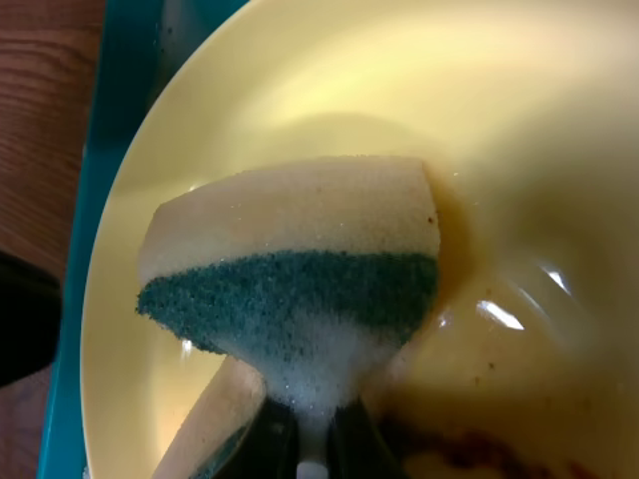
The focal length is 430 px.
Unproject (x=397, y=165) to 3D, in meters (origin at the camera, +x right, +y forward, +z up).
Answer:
(0.016, 0.090, 0.015)

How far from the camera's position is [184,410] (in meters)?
0.131

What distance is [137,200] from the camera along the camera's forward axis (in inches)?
4.91

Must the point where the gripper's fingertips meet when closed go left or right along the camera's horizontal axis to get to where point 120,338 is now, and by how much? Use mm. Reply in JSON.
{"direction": "left", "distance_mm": 60}

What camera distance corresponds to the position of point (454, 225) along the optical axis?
9.2 centimetres

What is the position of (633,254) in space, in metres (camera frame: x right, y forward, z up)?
(0.054, 0.075, -0.003)

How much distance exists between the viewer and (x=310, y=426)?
7.5 centimetres

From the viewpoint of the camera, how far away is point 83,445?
0.160m

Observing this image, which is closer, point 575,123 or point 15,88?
point 575,123

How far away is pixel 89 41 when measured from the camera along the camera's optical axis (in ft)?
0.554

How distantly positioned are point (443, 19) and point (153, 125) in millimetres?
77

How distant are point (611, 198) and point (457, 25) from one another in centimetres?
4.3

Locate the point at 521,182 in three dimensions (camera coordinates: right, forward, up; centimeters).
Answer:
(3.9, 8.4, 1.1)

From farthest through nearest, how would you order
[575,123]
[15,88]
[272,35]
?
[15,88], [272,35], [575,123]

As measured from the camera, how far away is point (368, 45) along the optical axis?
9.3 cm

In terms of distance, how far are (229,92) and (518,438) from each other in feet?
0.335

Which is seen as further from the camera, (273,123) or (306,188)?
(273,123)

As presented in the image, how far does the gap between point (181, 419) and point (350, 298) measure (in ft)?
0.278

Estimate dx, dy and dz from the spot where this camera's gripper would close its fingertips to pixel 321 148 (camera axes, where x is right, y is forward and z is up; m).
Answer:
(0.002, 0.013, 0.057)

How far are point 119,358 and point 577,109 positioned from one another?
13.5cm

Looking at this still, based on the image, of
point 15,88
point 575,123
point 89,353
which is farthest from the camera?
point 15,88

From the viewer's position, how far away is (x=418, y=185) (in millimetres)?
85

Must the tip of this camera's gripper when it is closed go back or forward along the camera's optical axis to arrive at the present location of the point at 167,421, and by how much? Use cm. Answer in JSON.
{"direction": "forward", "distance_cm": 3.8}

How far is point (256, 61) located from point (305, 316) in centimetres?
6.4

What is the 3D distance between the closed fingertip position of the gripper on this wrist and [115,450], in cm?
7.6

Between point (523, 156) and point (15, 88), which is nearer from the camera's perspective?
point (523, 156)

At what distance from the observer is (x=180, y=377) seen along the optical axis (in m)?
0.132
